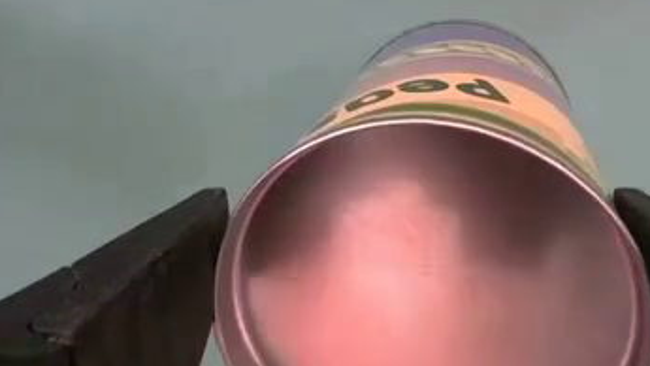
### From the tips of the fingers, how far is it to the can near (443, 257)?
0.011 m

